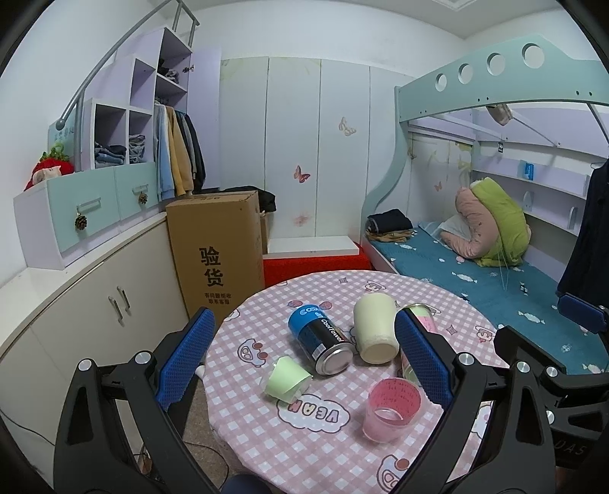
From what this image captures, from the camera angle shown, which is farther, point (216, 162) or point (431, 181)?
point (431, 181)

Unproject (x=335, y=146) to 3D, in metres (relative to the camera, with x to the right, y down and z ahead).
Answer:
(0.233, -0.742, 1.640)

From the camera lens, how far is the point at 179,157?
44.49 inches

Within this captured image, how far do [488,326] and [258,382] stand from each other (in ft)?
1.52

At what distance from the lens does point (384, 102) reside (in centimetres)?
153.2

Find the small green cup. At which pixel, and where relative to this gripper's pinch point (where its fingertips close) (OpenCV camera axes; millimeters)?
[286, 380], offset (-22, 131, 119)

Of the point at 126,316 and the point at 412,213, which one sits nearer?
the point at 126,316

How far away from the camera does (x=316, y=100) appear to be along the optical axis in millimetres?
1503

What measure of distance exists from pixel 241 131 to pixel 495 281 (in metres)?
1.96

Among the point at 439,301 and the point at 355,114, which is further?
the point at 355,114

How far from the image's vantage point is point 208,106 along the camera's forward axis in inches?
54.00

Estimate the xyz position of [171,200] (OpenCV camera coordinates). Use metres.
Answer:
(-0.760, -0.256, 1.167)

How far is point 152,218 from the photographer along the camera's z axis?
1004 millimetres

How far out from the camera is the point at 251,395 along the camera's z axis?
10.73 inches

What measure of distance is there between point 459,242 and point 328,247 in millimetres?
965

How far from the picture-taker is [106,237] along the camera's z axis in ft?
2.25

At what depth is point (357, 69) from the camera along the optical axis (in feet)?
4.67

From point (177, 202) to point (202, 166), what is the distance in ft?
1.68

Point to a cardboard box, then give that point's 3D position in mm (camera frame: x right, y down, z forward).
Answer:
(217, 253), at (-426, 42, 1089)
